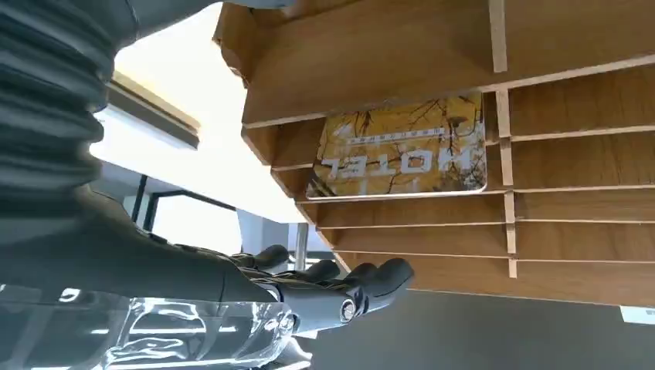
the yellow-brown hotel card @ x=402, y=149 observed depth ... 100 mm
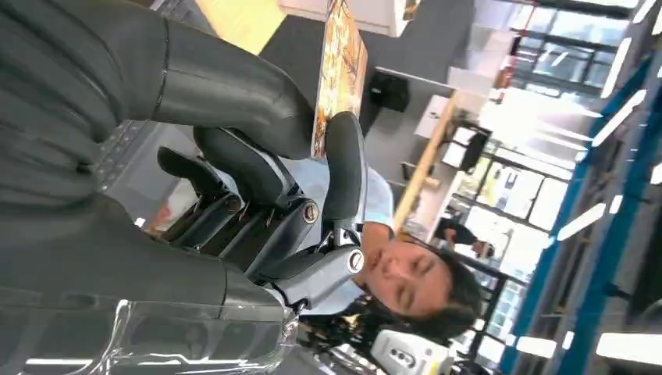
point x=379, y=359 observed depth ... 1780 mm
